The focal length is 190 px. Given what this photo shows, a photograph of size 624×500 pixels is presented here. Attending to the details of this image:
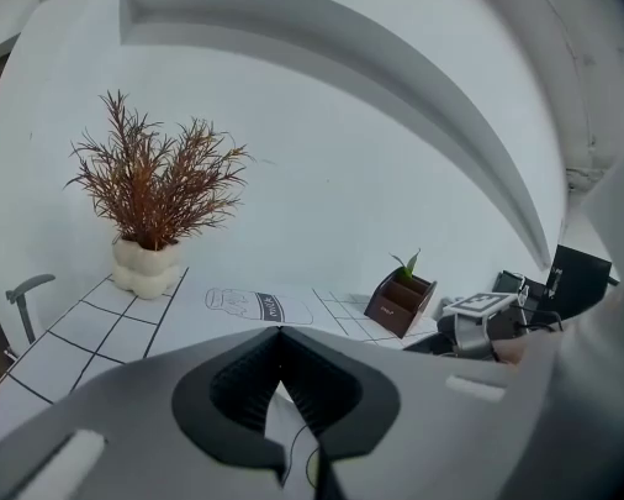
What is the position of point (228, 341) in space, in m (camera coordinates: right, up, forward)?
(-0.042, -0.048, 0.085)

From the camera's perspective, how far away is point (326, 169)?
0.482 metres

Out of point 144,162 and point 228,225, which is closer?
point 144,162

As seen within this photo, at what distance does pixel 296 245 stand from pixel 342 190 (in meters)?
0.201

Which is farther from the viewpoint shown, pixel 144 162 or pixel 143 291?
pixel 143 291

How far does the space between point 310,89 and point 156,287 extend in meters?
0.568

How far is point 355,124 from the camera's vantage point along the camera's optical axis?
0.471 metres

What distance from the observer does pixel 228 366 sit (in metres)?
0.063

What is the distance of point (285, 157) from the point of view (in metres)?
0.439

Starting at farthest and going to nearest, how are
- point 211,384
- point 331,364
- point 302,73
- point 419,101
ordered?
point 419,101, point 302,73, point 331,364, point 211,384

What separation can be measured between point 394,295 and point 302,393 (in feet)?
1.228

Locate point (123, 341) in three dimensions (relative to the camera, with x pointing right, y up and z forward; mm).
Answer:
(-193, -102, 127)

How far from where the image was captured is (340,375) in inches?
2.67

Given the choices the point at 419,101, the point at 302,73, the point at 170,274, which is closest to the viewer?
the point at 170,274

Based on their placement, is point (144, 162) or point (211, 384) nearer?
point (211, 384)

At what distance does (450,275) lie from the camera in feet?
2.678

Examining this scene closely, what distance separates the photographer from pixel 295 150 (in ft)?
1.447

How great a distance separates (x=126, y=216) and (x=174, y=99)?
1.227 ft

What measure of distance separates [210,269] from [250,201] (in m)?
0.215

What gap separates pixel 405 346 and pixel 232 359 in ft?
1.215

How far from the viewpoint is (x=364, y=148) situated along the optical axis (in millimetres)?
500

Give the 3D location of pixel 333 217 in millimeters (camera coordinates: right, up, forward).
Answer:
(63, 91, 529)

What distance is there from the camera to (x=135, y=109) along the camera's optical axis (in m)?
0.269
